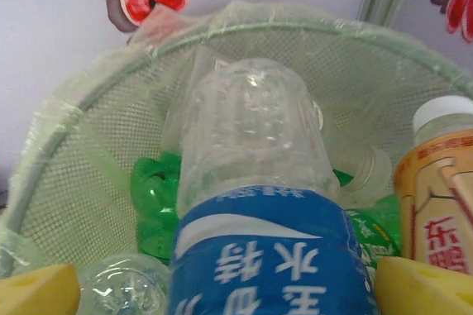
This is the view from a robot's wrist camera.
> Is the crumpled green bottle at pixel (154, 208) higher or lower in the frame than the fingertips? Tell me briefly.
In the frame, the crumpled green bottle at pixel (154, 208) appears higher than the fingertips.
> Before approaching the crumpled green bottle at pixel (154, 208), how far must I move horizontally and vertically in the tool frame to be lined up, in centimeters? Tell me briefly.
It's 4.9 centimeters to the left and 6.2 centimeters down.
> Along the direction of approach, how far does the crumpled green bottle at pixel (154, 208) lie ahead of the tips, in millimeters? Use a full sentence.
Along the gripper's pointing direction, the crumpled green bottle at pixel (154, 208) lies ahead of the fingertips by 123 millimeters.
